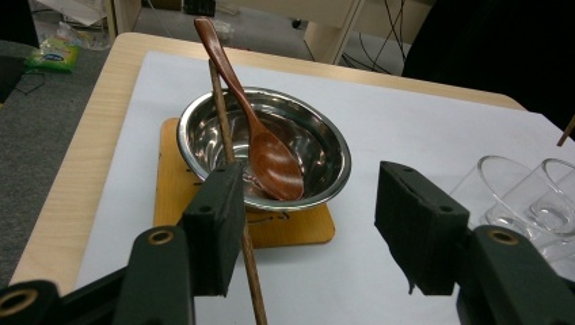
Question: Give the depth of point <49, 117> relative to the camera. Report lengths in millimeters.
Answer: 1076 millimeters or so.

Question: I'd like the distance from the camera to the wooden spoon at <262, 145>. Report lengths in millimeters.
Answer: 251 millimeters or so.

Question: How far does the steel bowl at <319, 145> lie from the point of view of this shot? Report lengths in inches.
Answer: I'd estimate 10.6 inches.

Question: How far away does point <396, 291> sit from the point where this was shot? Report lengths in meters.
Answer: Roughly 0.225 meters.

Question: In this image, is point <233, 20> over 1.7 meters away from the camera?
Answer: yes

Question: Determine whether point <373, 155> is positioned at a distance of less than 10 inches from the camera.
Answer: no

